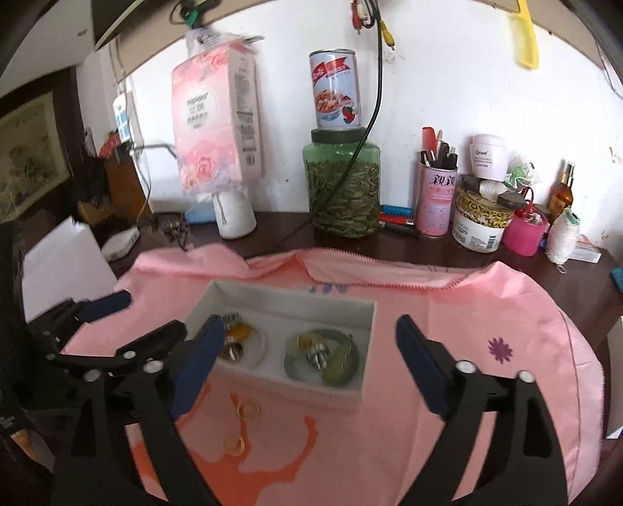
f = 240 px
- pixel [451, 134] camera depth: 30.6cm
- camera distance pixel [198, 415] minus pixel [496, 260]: -12.6cm
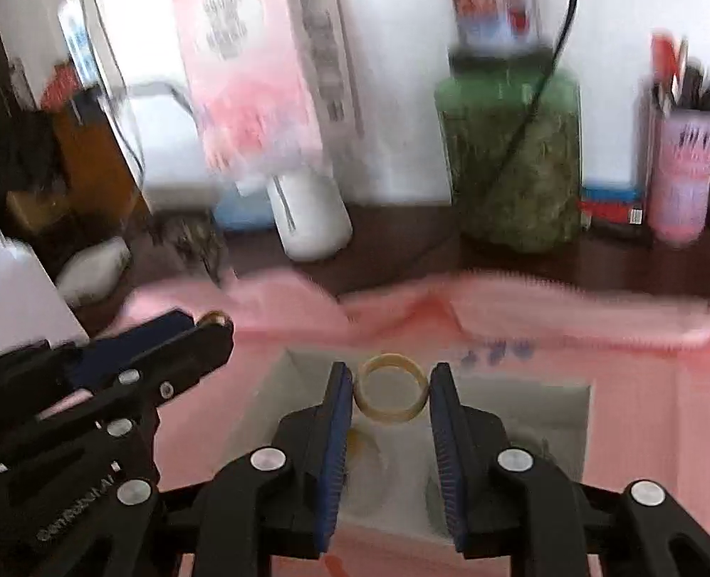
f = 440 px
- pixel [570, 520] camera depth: 5.9cm
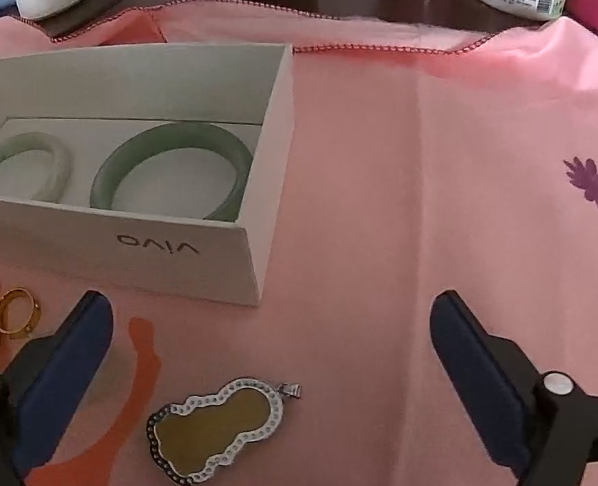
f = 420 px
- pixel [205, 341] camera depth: 13.7cm
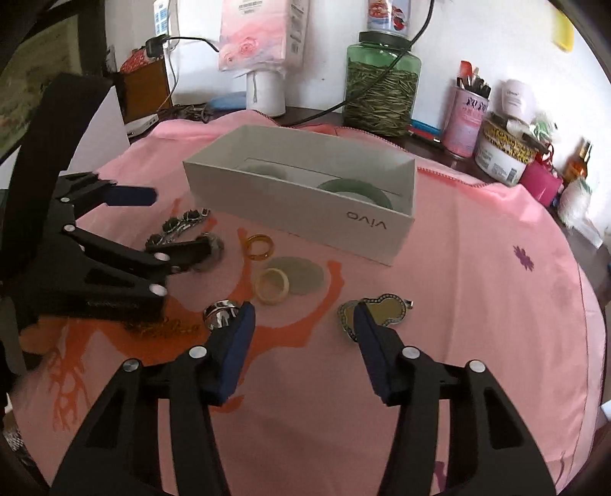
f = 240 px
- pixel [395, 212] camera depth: 12.9cm
